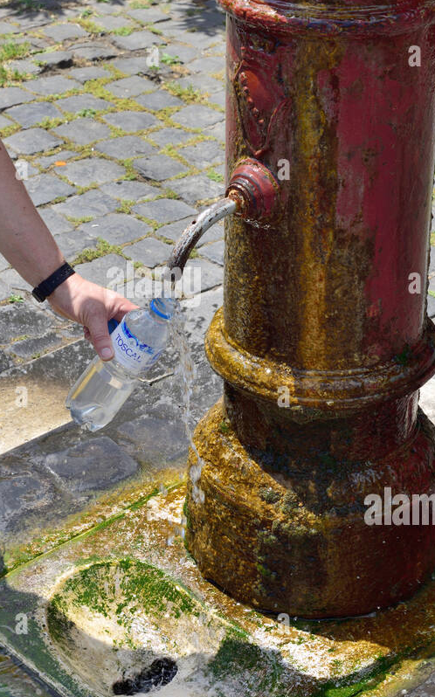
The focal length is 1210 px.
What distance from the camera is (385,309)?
101 inches

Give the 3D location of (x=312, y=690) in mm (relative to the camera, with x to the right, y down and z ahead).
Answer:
(205, 741, 2656)

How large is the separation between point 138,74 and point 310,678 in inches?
145

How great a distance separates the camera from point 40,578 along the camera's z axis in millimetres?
2934

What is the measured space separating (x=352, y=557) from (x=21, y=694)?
0.79 metres

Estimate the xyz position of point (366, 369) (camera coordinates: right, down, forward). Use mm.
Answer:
(316, 43, 2594)

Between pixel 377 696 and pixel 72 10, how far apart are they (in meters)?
4.61

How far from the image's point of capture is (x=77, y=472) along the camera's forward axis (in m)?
3.31

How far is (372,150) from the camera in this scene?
237cm

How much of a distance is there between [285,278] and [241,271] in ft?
0.40

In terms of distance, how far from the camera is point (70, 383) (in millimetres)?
3679

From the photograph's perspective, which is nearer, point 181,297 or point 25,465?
point 25,465

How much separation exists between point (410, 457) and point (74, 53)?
3.69m

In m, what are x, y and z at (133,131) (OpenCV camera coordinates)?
(-0.37, -0.94, 5.22)

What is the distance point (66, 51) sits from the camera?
232 inches

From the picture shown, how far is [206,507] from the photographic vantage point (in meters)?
2.87

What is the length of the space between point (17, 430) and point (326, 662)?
1.20m

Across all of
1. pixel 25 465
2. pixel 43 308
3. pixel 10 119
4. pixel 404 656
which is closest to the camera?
pixel 404 656

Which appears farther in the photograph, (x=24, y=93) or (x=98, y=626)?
(x=24, y=93)

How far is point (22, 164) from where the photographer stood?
16.1 feet

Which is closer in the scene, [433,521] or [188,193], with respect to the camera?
[433,521]

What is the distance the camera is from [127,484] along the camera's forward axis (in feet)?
10.7

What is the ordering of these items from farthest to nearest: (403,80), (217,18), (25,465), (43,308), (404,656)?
1. (217,18)
2. (43,308)
3. (25,465)
4. (404,656)
5. (403,80)
